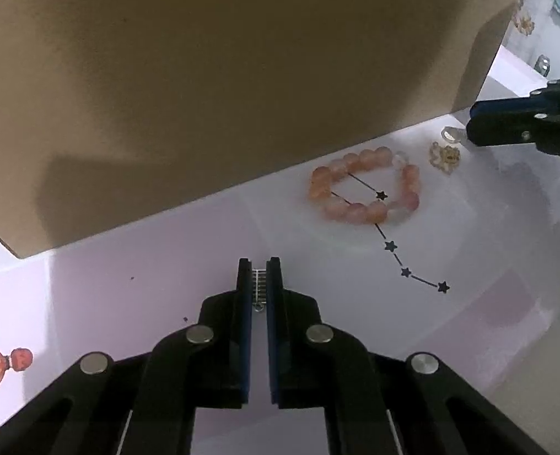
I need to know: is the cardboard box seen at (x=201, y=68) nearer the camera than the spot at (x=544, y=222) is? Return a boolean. true
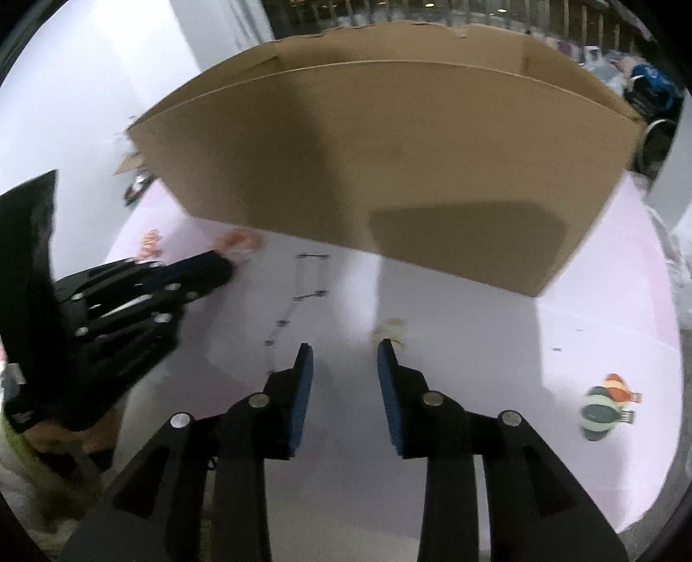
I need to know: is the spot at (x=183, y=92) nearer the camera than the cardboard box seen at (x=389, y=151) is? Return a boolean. false
